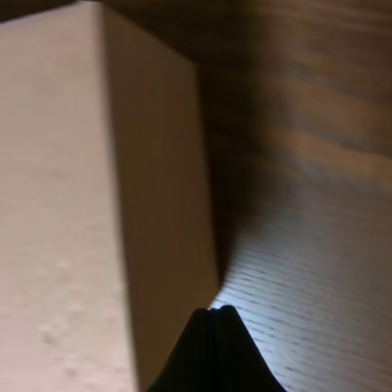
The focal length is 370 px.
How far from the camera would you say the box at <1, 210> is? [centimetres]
13.1 centimeters
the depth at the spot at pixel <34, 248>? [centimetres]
12.8 centimeters
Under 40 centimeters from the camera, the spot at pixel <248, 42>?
Yes
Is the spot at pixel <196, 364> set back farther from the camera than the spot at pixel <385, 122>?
No
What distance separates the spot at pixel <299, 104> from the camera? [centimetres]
19.3 centimeters
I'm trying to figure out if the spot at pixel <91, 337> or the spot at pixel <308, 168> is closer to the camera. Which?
The spot at pixel <91, 337>
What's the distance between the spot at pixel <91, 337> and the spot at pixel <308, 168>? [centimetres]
13.3 centimeters
